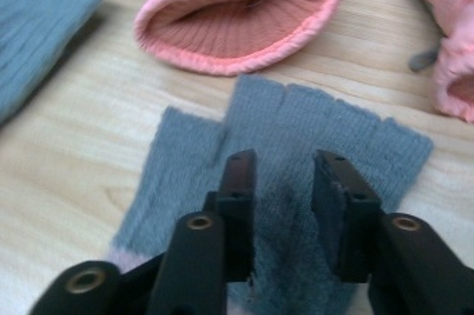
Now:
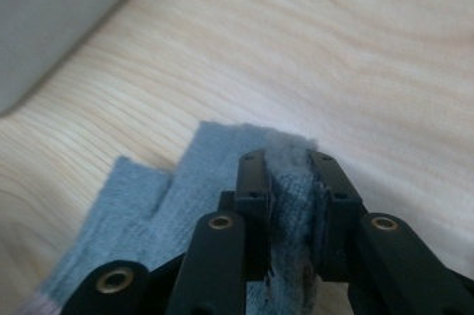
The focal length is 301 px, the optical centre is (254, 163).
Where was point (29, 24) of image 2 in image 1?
out of view
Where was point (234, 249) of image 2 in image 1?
on the gripper
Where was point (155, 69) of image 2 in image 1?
out of view
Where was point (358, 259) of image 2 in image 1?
on the gripper
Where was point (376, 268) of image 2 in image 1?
on the gripper
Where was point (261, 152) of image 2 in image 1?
moved
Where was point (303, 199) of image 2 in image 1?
moved
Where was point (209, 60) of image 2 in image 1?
out of view
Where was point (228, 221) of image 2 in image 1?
on the gripper
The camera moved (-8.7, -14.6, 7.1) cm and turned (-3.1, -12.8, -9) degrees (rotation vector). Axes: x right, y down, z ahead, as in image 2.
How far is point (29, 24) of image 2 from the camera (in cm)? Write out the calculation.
In image 1: out of view, so can't triangulate
Estimated depth ≈ 19.0 cm
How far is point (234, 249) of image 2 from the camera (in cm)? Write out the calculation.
In image 1: it moves with the camera, so can't triangulate
Estimated depth ≈ 6.4 cm
